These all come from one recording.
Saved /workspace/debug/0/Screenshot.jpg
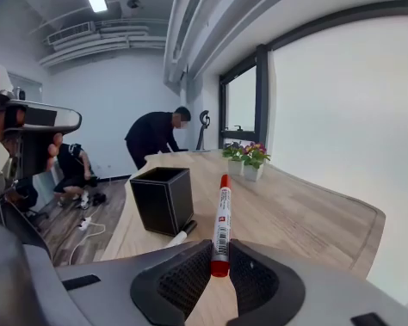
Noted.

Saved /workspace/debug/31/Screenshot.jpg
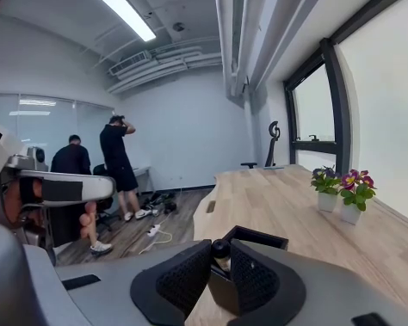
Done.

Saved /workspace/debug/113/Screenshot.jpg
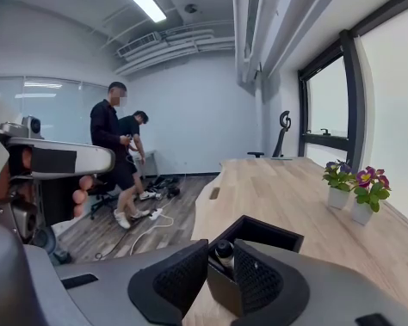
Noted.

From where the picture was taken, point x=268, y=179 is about 58.7cm away.
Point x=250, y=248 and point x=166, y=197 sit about 231.2cm from each other.
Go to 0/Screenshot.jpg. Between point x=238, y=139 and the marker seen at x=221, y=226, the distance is 153.3cm.
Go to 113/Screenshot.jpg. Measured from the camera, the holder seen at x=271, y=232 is 13.4cm away.
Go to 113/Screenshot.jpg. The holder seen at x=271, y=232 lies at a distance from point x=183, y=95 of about 313.1cm.
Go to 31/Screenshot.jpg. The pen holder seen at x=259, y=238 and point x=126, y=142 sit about 383.8cm from each other.
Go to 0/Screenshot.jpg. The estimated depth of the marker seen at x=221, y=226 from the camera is 11.5cm.
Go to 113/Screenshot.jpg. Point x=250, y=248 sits 7.8cm from the camera.
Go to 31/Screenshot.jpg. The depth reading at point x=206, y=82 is 268.4cm.
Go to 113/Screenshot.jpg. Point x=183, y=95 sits 278.2cm from the camera.
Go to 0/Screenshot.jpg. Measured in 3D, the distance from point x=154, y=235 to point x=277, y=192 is 38.8cm.
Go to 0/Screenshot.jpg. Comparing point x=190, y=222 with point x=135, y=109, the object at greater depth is point x=135, y=109.
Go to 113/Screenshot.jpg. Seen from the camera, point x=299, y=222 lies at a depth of 26.1cm.
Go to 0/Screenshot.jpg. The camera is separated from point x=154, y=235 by 23.9cm.
